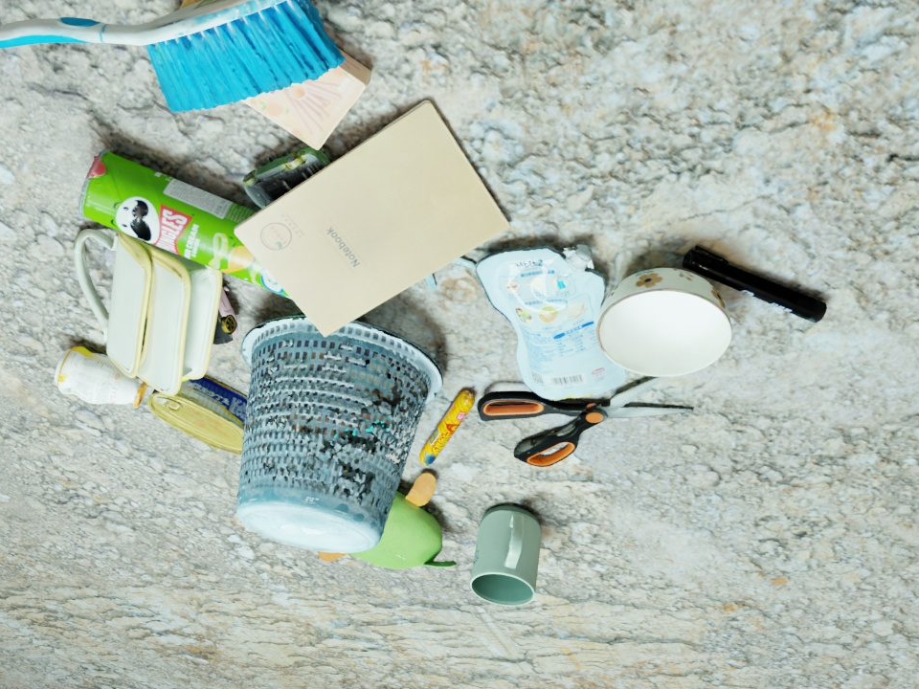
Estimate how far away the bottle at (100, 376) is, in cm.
110.1
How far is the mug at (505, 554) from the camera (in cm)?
112.2
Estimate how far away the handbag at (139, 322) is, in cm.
93.4
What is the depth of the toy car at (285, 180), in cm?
80.2
